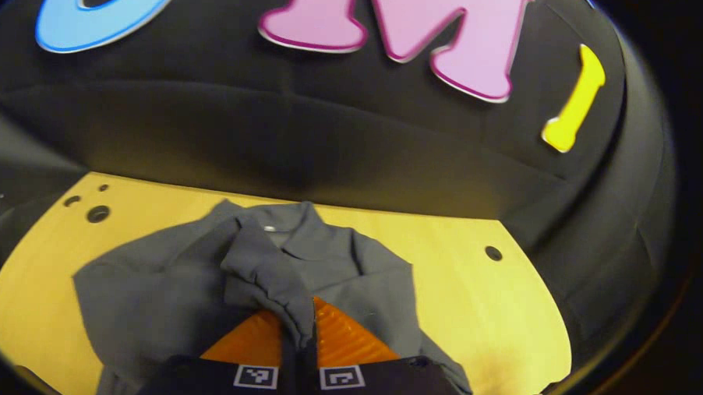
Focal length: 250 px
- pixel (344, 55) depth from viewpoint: 0.253 m
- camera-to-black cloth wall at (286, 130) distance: 0.332 m
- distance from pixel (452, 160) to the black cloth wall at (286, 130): 0.288 m
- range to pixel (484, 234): 0.566 m
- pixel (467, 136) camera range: 0.378 m
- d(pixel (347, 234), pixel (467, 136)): 0.288 m
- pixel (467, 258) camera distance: 0.479 m
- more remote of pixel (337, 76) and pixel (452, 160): pixel (452, 160)
